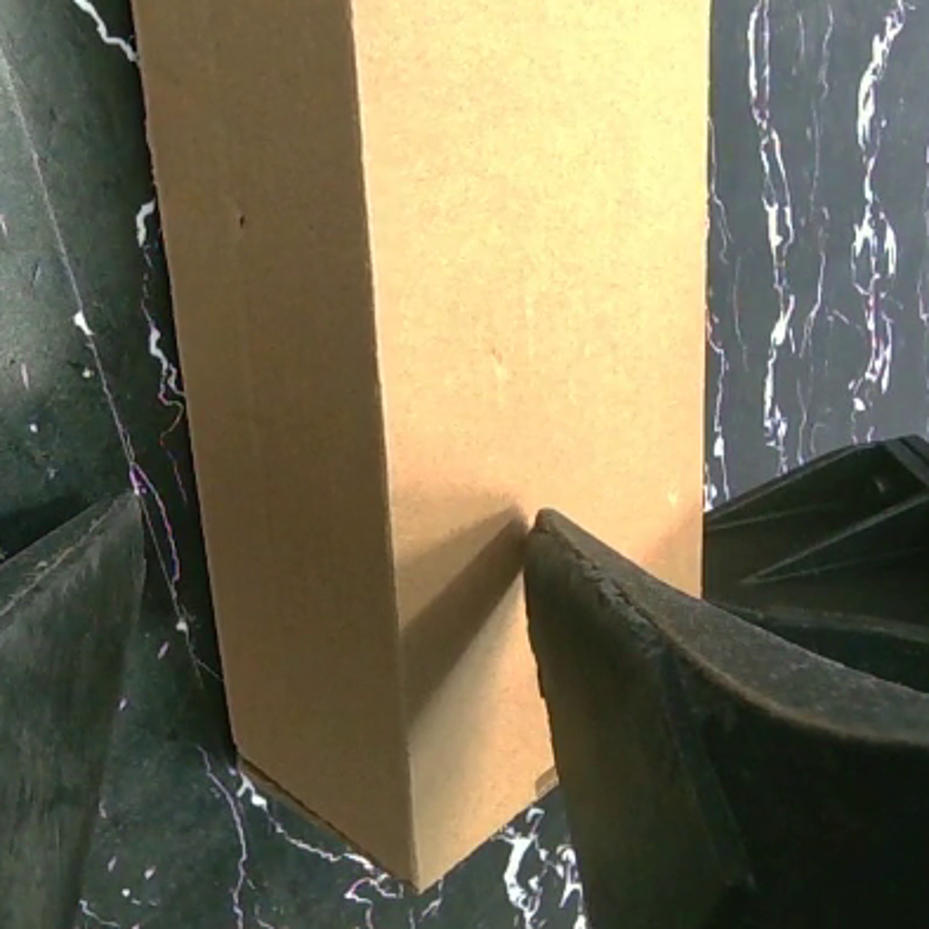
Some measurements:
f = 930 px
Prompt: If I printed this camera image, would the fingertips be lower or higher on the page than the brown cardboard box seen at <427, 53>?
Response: The fingertips are lower in the camera image.

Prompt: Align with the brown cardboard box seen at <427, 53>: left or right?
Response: Pretty sure it's right.

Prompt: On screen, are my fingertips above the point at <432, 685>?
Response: Yes.

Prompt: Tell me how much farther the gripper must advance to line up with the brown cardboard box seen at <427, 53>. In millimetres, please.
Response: 29 mm.

